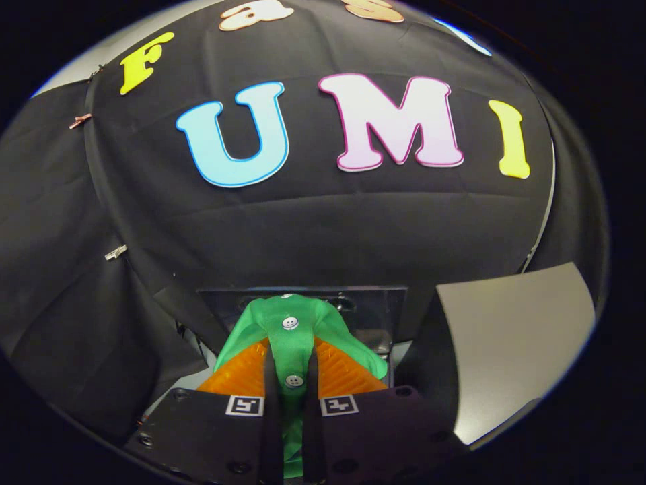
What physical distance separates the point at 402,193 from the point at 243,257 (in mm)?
536

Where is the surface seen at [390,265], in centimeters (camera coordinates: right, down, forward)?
(21.4, 7.9, 66.8)

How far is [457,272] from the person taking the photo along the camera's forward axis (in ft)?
2.18

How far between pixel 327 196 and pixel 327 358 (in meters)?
0.52

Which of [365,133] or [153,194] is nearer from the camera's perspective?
[365,133]

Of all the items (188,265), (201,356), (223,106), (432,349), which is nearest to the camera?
(432,349)

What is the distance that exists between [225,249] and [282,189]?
0.31m

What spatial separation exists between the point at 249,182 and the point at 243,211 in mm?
101

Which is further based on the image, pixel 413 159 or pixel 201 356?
pixel 201 356

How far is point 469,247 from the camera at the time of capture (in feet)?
2.01

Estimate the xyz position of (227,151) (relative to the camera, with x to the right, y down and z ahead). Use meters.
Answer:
(-0.249, -0.287, 0.513)

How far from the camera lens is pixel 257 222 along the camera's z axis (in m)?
0.62

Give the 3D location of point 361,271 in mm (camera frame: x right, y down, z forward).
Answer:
(124, 105, 688)

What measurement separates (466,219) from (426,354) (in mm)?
482

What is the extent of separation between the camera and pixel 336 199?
0.57 m

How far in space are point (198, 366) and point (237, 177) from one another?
1287 millimetres

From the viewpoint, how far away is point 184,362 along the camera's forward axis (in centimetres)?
93.2

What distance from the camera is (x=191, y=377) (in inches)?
37.85

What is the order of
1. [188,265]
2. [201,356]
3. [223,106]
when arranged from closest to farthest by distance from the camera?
[223,106] → [188,265] → [201,356]

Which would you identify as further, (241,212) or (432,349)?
(241,212)

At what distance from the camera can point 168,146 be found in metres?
0.49

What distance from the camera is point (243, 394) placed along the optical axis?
2.60 inches

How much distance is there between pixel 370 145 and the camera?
495 mm
